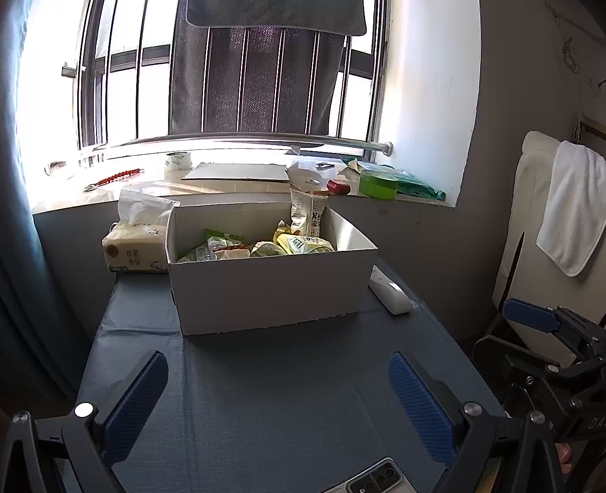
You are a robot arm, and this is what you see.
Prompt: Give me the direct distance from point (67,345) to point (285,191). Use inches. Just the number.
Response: 27.0

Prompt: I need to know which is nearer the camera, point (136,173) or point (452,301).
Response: point (136,173)

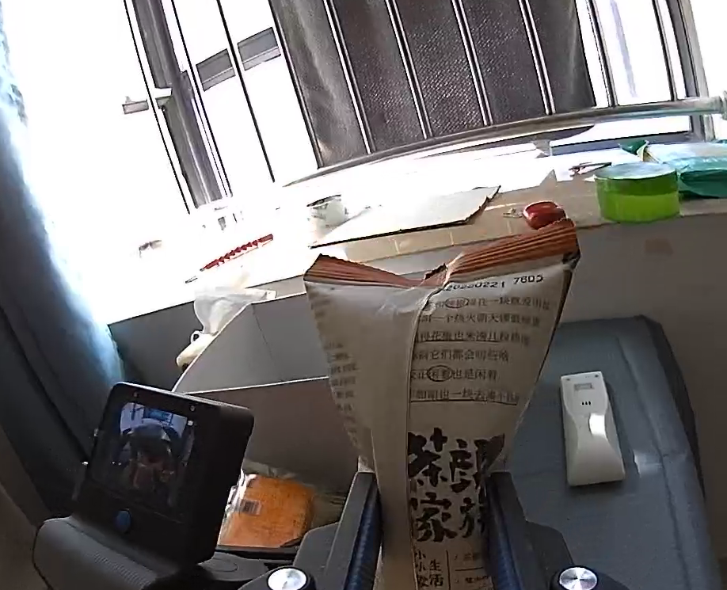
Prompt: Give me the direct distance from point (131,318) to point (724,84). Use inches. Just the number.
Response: 46.9

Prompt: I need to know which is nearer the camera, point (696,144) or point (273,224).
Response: point (696,144)

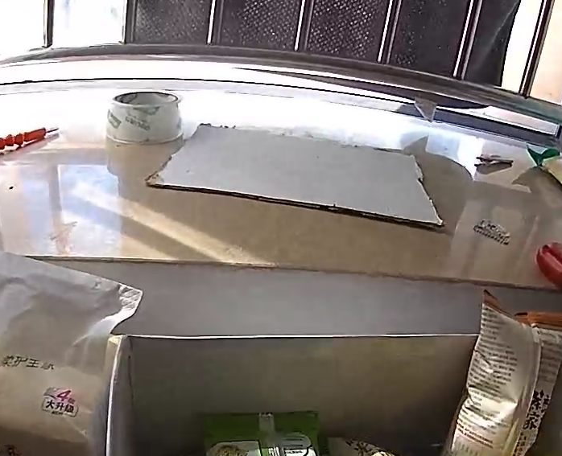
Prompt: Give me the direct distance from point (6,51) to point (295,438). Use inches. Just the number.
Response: 28.0

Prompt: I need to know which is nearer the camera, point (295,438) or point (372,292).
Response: point (295,438)

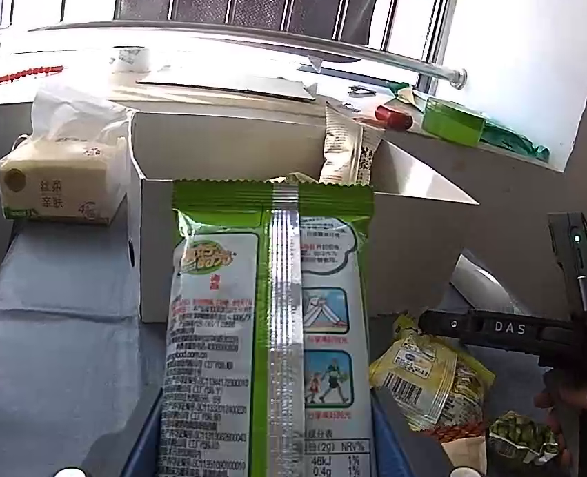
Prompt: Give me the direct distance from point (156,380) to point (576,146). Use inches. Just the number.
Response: 32.8

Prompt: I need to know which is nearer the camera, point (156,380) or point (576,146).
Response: point (156,380)

